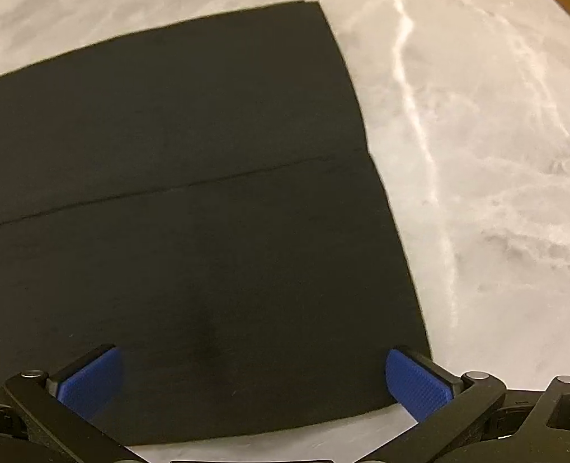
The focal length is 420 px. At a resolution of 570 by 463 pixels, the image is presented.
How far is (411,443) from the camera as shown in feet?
0.213

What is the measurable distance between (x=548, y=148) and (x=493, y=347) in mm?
125

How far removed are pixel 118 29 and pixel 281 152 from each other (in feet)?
0.574

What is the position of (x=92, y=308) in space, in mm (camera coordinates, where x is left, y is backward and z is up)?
(88, -176, -35)

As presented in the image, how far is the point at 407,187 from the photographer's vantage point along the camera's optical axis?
0.654ft

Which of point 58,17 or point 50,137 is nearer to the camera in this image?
point 50,137

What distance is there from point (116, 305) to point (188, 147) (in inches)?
3.44

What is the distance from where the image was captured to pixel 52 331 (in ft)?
0.565

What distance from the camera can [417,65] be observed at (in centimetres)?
23.5

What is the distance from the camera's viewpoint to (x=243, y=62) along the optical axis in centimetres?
23.4

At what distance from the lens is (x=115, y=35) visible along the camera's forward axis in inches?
10.41

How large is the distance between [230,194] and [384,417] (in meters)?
0.121

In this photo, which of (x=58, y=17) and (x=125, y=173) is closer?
(x=125, y=173)

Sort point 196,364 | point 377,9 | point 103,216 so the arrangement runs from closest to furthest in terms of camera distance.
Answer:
point 196,364
point 103,216
point 377,9

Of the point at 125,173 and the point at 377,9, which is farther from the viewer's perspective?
the point at 377,9

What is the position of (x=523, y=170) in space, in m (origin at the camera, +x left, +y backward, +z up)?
(-0.131, -0.202, 0.035)

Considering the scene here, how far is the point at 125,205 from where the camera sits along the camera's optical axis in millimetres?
197

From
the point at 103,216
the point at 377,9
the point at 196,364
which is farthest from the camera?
the point at 377,9

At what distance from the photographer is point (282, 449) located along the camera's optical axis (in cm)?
15.3

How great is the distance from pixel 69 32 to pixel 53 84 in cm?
6.9

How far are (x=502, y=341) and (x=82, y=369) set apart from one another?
0.167m

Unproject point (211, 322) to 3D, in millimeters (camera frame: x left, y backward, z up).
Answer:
(31, -173, -39)

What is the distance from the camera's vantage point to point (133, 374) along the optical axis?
165 millimetres
